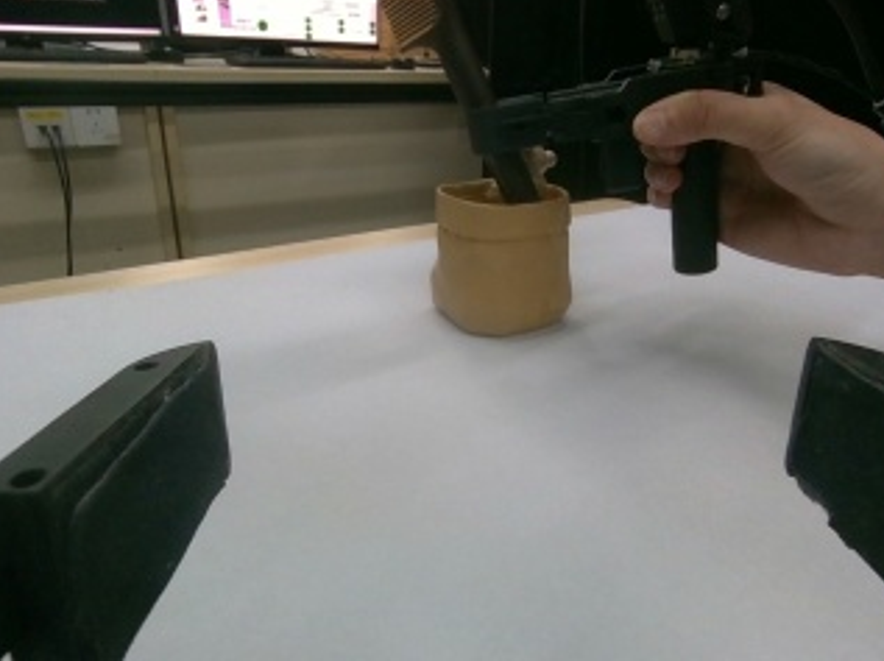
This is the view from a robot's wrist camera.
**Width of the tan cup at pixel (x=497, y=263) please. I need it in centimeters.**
7.4

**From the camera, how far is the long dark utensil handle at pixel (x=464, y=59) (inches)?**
12.1

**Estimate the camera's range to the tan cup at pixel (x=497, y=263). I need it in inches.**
12.9

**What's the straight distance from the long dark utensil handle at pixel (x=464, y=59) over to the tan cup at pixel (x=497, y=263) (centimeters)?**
10.5

